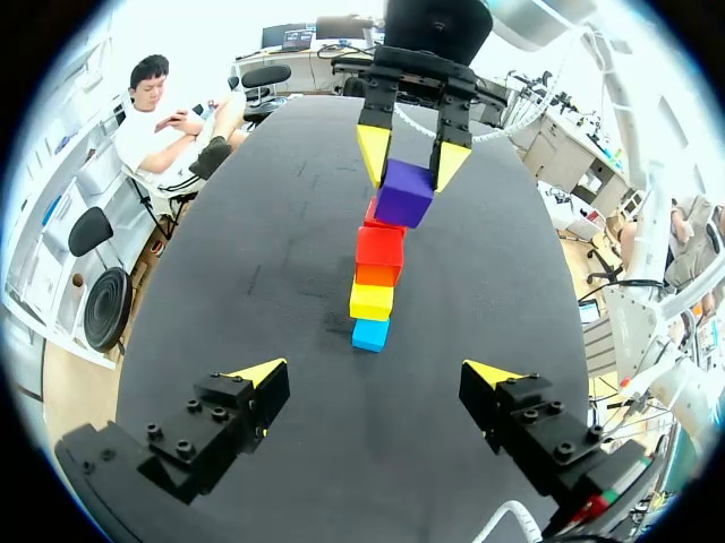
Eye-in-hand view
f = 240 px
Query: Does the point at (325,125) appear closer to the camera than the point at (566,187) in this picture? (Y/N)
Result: Y
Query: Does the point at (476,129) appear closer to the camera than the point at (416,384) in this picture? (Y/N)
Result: N
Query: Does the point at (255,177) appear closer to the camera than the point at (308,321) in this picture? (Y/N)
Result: N
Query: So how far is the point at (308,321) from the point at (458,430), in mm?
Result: I'd say 203 millimeters.
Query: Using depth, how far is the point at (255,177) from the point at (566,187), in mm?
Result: Around 2256 millimeters.
